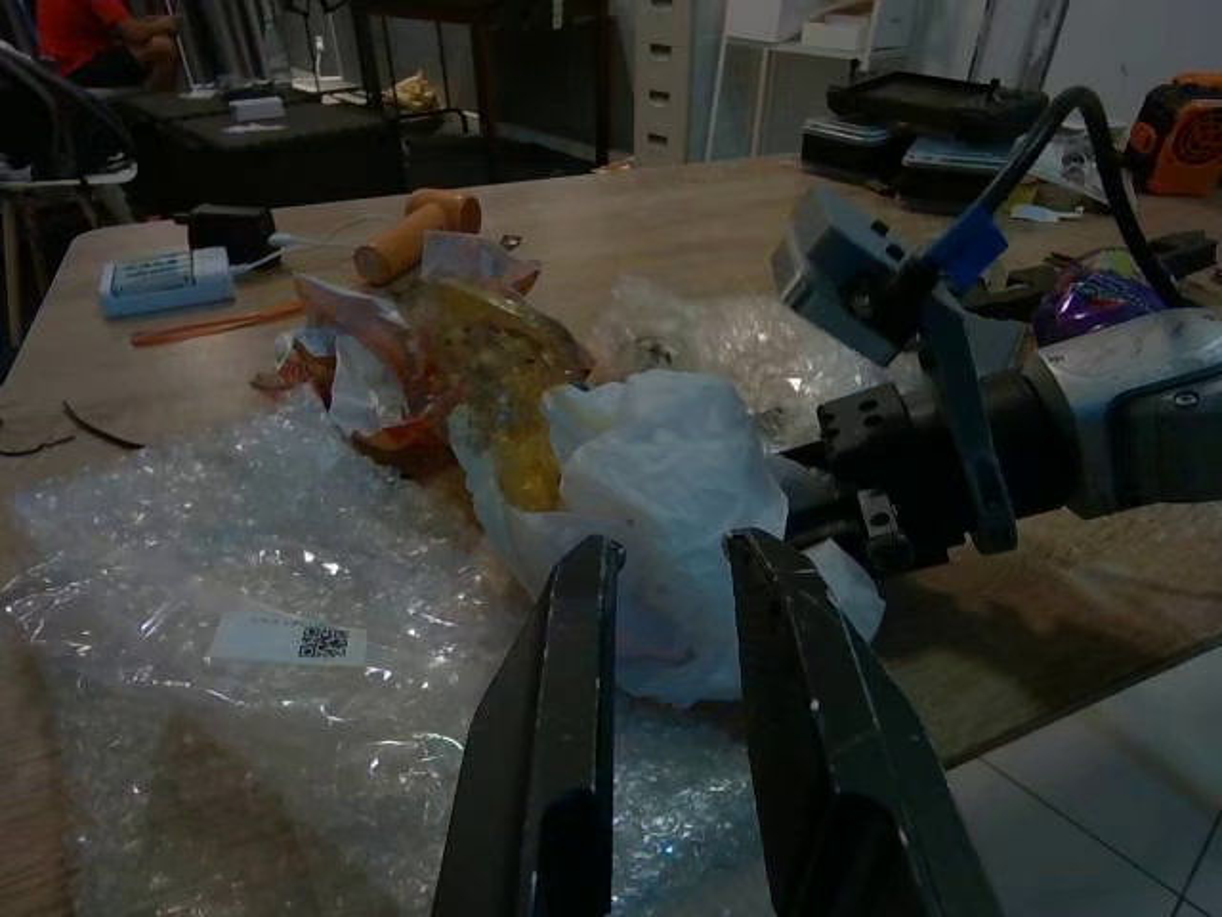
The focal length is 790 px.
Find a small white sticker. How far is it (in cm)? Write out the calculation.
Pixel: (294, 640)
Edge pixels: (213, 634), (368, 643)
Size in pixels = √((368 - 213)² + (643 - 634)²) = 155 px
Real size ≈ 4.4 cm
Distance = focal length · real size / size in pixels = 790 · 4.4 / 155 = 22.4 cm
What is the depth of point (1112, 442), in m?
0.233
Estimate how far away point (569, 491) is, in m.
0.191
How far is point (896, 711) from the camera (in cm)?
7.2
